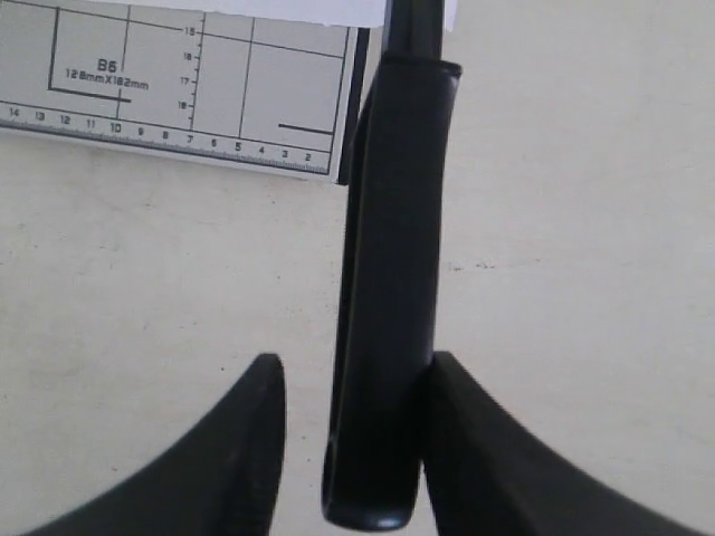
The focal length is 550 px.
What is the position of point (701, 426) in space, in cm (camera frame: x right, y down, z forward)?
(18.9, 10.0, 30.4)

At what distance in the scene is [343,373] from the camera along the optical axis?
11.1cm

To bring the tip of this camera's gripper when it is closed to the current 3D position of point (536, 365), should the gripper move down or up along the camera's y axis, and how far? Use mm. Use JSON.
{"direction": "down", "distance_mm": 33}

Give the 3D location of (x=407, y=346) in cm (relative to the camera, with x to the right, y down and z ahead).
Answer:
(1.0, 2.1, 11.1)

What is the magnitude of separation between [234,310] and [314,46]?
0.438 ft

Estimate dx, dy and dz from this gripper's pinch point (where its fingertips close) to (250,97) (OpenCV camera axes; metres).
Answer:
(-0.044, -0.094, 0.115)

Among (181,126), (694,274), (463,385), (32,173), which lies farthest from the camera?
(694,274)

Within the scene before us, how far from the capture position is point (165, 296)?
276 millimetres

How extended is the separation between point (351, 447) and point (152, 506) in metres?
0.05

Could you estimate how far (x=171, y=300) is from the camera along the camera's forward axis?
0.907 feet

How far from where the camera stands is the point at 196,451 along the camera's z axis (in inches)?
3.12

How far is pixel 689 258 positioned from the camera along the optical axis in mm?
295

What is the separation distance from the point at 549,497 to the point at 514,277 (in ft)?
0.75

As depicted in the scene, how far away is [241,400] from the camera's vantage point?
0.09 metres

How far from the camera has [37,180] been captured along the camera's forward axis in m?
0.27

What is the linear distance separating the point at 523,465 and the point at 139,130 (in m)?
0.21

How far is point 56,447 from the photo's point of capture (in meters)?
0.28

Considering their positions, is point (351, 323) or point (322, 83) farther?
point (322, 83)

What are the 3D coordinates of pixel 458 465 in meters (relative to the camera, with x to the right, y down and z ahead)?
(0.016, 0.035, 0.089)

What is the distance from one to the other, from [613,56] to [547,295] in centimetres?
12.7

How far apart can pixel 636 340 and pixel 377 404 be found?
0.786ft

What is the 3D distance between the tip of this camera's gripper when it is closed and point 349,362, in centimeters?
1.2

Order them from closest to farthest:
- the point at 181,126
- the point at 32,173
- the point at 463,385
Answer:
the point at 463,385, the point at 181,126, the point at 32,173

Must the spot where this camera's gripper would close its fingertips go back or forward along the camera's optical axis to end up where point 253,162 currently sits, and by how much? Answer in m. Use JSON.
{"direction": "forward", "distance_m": 0.118}

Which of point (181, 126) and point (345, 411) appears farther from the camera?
point (181, 126)

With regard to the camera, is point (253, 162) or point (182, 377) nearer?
point (253, 162)

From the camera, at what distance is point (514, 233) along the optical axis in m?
0.29
